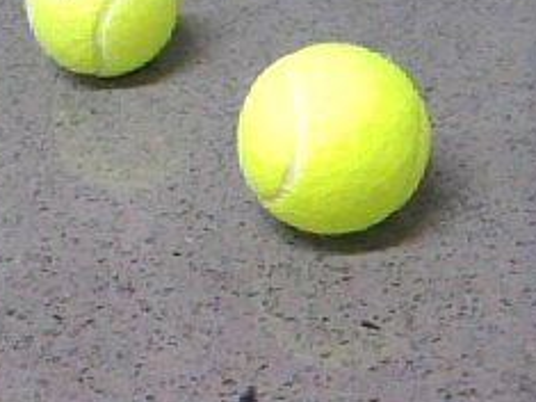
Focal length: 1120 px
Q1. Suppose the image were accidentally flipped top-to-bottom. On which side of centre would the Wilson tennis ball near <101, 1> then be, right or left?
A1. left

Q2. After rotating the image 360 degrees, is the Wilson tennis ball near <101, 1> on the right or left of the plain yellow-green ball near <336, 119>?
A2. left

